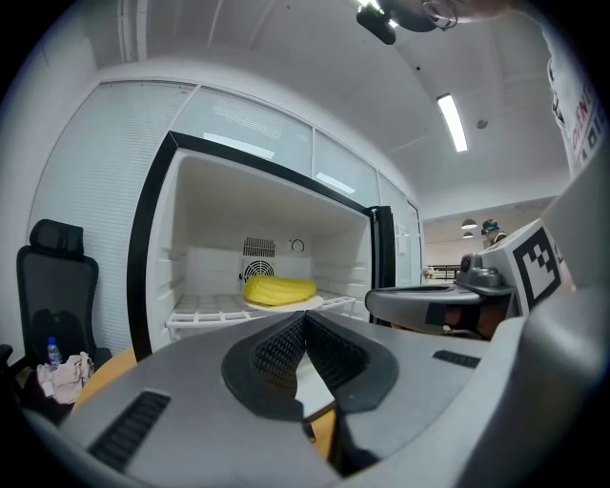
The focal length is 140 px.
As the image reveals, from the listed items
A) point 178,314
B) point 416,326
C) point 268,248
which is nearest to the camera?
point 416,326

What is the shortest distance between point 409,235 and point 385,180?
1.12 m

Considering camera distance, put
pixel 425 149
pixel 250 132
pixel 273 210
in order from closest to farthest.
pixel 273 210
pixel 250 132
pixel 425 149

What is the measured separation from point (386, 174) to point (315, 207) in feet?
7.67

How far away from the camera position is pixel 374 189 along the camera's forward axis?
1662 mm

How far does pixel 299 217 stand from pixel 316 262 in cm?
17.3

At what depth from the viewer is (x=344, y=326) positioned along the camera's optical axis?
3.10 inches

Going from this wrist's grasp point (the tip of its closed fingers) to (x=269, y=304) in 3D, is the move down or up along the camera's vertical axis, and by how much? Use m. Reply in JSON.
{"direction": "down", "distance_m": 0.046}

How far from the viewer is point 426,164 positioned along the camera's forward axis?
7.202 ft

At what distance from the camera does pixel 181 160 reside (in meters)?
0.11

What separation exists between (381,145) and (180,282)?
3.00 m

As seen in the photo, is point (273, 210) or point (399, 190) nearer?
point (273, 210)

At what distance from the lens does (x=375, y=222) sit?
0.31 metres

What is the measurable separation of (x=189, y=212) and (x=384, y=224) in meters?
0.40

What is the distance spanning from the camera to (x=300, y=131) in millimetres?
1101

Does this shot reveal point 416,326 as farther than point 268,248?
No

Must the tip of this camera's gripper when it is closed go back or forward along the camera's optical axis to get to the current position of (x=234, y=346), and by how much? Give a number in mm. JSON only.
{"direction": "back", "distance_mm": 53}

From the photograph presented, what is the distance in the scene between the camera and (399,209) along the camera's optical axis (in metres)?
2.11

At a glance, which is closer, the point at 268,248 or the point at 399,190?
the point at 268,248

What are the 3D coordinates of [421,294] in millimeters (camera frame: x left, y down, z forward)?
(-96, 42, 95)

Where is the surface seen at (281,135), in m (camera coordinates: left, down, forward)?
(0.183, -0.850, 0.986)

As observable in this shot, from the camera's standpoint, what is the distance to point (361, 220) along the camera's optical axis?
1.040 feet

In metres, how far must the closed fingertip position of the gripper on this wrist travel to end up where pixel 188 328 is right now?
0.15

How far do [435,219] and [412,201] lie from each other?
845 mm

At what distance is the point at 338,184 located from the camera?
1.28 meters

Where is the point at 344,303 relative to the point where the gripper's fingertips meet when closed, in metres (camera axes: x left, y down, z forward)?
(-0.076, 0.076, 0.174)

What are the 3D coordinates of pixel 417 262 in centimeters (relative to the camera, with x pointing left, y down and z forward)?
(-237.0, 42.7, 253.7)
